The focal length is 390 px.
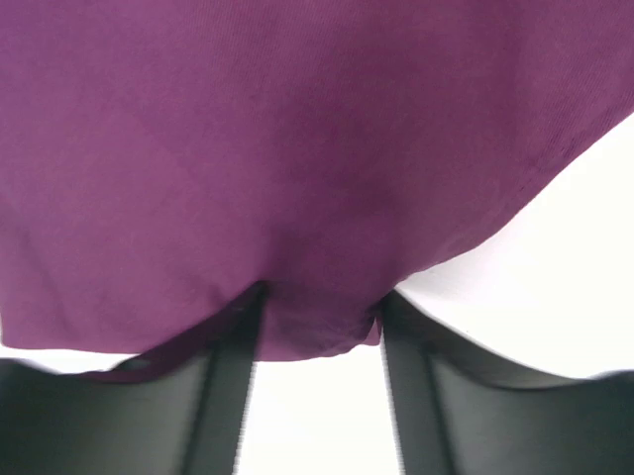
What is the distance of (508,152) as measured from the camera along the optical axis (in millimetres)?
115

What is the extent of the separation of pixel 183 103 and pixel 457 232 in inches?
3.88

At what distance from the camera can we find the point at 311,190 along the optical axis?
4.95 inches

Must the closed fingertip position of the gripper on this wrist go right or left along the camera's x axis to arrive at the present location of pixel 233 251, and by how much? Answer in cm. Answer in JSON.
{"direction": "left", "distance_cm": 3.2}

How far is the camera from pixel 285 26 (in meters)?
0.107

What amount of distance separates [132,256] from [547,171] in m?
0.154

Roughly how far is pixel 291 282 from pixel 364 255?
0.029m

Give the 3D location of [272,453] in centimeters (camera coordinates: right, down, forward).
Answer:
(-3.8, 15.9, 28.6)

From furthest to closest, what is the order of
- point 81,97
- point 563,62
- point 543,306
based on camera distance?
point 543,306 > point 81,97 > point 563,62

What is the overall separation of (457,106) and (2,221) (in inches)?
7.52

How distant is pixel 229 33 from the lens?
0.363ft

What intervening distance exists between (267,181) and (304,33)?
1.78 inches

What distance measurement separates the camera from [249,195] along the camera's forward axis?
0.428ft

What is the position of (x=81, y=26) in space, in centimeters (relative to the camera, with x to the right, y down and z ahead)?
(-7.8, -6.9, 12.2)

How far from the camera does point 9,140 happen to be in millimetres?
149

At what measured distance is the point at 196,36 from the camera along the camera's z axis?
4.44 inches

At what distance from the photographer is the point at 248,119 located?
120 mm

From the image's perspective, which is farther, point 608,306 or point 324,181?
point 608,306

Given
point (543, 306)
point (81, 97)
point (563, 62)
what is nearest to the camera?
point (563, 62)

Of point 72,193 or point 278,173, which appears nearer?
point 278,173

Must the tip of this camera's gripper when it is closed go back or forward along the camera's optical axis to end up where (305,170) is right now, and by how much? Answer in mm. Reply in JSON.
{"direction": "back", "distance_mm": 26}

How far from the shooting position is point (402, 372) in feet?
0.406

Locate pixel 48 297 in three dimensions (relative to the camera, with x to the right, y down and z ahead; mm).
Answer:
(-125, 26, 174)

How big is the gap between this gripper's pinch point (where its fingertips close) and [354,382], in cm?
9.6

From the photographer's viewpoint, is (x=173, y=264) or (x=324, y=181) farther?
(x=173, y=264)

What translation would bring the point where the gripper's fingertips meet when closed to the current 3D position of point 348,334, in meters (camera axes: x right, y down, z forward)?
(0.010, 0.015, -0.003)

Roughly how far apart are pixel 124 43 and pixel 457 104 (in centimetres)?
10.4
